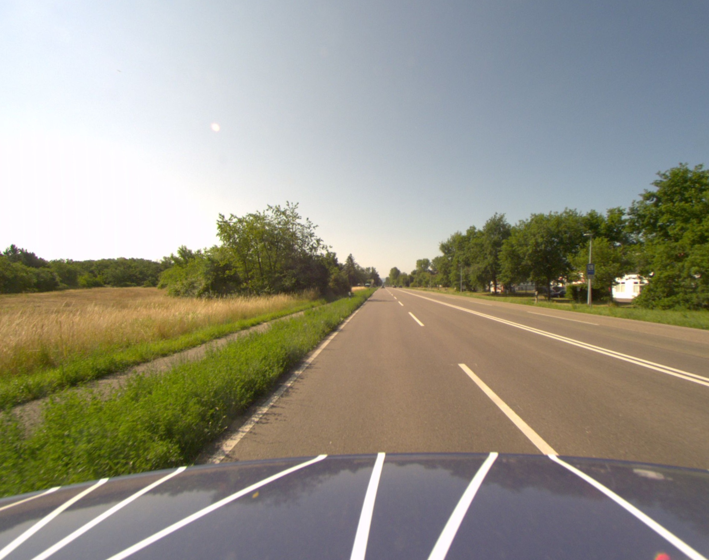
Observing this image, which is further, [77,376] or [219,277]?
[219,277]

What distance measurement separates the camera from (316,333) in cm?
971

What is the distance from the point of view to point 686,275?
794 inches

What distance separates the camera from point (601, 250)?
2661 centimetres

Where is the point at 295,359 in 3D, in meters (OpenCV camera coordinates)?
(-1.19, 1.63, 6.90)

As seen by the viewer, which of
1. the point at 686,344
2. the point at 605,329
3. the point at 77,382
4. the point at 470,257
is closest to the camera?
the point at 77,382

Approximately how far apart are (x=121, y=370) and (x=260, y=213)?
31.0 meters

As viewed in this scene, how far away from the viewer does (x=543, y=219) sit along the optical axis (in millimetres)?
38349

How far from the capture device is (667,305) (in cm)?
2074

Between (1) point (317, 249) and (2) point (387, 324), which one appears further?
(1) point (317, 249)

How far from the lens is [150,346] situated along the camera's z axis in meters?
10.1

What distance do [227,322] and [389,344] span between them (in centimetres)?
728

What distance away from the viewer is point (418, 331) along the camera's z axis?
37.2 feet

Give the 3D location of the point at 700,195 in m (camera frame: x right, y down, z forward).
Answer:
(29.41, -7.18, 25.92)

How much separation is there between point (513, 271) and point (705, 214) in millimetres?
18260

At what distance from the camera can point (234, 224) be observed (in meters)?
38.8

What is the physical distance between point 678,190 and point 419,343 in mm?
32633

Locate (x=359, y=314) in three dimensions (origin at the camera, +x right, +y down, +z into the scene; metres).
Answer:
(0.35, 1.94, 18.60)

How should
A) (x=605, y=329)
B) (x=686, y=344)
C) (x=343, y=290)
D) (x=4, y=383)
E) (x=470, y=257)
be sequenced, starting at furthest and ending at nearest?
(x=470, y=257) > (x=343, y=290) > (x=605, y=329) > (x=686, y=344) > (x=4, y=383)

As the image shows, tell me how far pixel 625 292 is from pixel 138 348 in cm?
6414

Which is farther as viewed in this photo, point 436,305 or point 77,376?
point 436,305

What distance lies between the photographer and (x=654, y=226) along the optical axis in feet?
89.0

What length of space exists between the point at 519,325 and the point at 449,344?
467 cm
